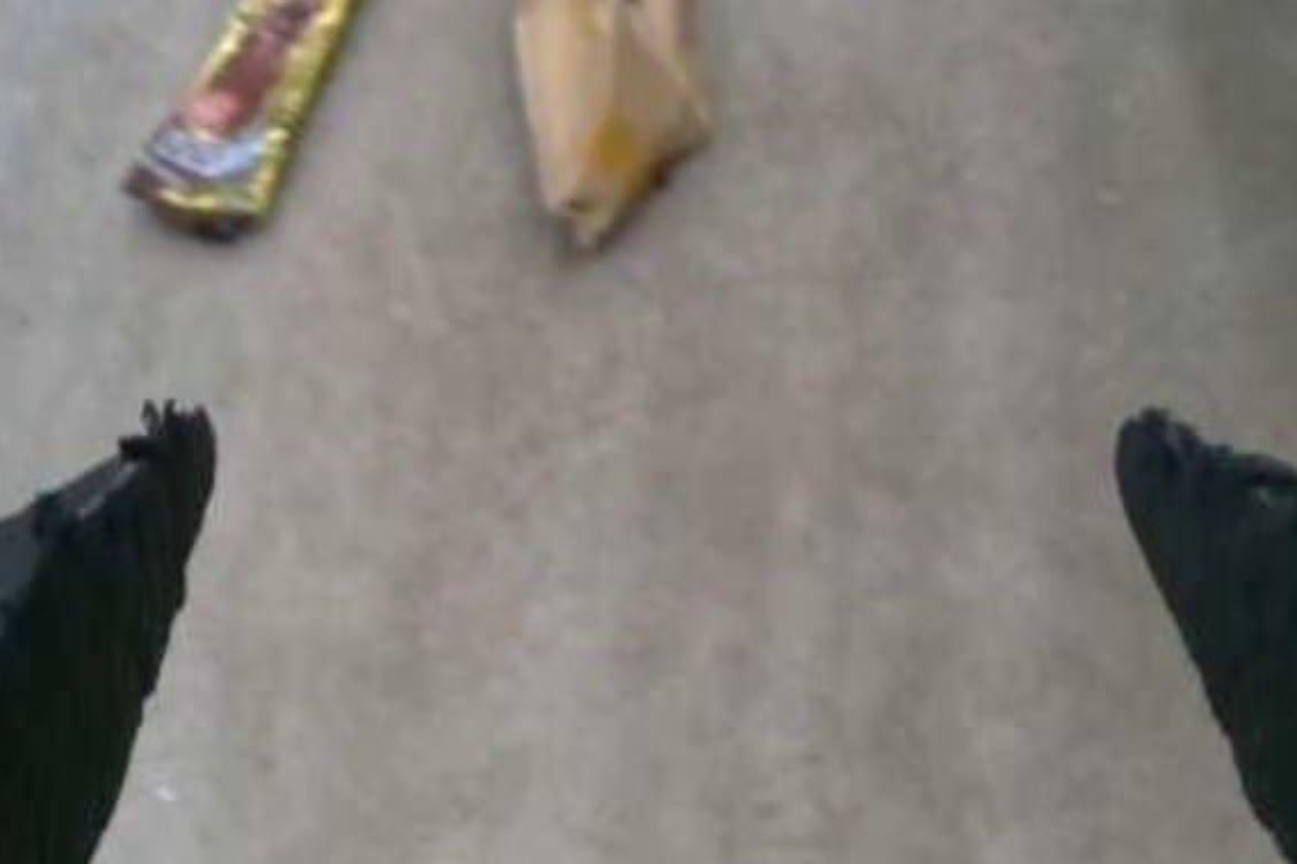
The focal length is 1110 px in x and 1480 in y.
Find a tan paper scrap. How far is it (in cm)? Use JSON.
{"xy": [600, 23], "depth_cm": 48.2}
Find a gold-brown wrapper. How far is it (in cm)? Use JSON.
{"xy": [272, 46], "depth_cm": 59.1}
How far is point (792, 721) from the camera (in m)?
0.394
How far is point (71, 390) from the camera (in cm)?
51.4
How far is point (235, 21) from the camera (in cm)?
60.8
